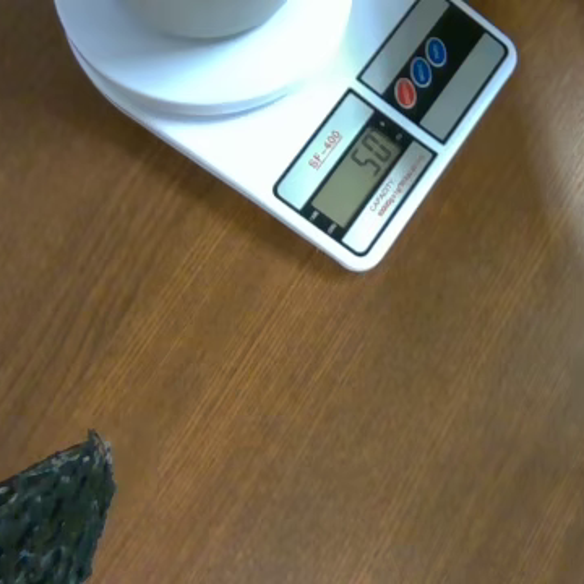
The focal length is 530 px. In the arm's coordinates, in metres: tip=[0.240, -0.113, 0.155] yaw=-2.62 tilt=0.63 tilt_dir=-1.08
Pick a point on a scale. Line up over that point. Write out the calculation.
Scale: at (323, 106)
Spot straight below the gripper: (353, 420)
Offset right in the picture ≈ -0.017 m
Offset up in the picture ≈ 0.154 m
Picture right, in the arm's axes = (cos(yaw), sin(yaw)) = (cos(-2.62), sin(-2.62)) = (-0.867, -0.498)
Picture up, in the arm's axes = (-sin(yaw), cos(yaw)) = (0.498, -0.867)
Move = offset right * picture right + offset up * picture up = -0.017 * (-0.867, -0.498) + 0.154 * (0.498, -0.867) = (0.091, -0.125) m
Goal = tip + move = (0.240, -0.113) + (0.091, -0.125) = (0.331, -0.238) m
Distance to move = sqrt(0.091^2 + (-0.125)^2) = 0.155 m
Already lined up (within 0.02 m)? 0.155 >= 0.02, so no
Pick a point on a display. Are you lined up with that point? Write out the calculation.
Display: at (373, 153)
Spot straight below the gripper: (353, 420)
Offset right in the picture ≈ 0.008 m
Offset up in the picture ≈ 0.133 m
Picture right, in the arm's axes = (cos(yaw), sin(yaw)) = (cos(-2.62), sin(-2.62)) = (-0.867, -0.498)
Picture up, in the arm's axes = (-sin(yaw), cos(yaw)) = (0.498, -0.867)
Move = offset right * picture right + offset up * picture up = 0.008 * (-0.867, -0.498) + 0.133 * (0.498, -0.867) = (0.059, -0.119) m
Goal = tip + move = (0.240, -0.113) + (0.059, -0.119) = (0.299, -0.232) m
Distance to move = sqrt(0.059^2 + (-0.119)^2) = 0.133 m
Lined up (within 0.02 m)? 0.133 >= 0.02, so no
